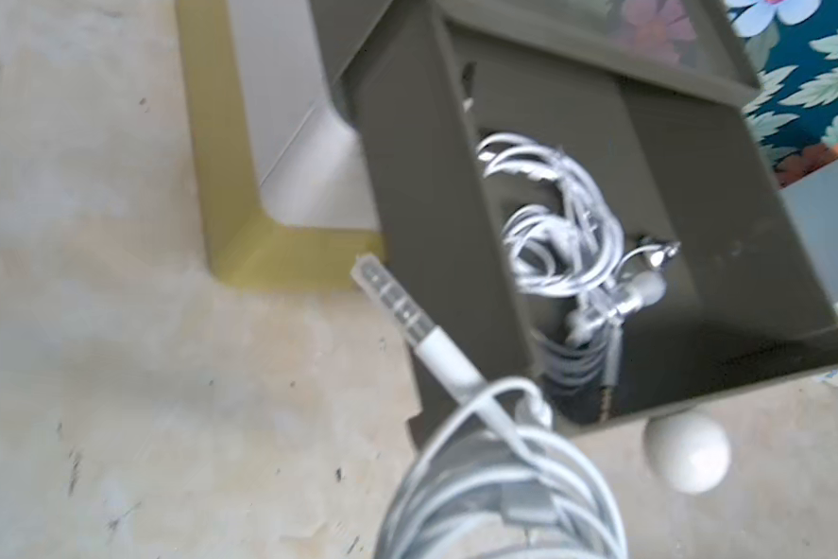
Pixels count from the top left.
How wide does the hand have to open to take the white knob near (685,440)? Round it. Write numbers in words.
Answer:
three centimetres
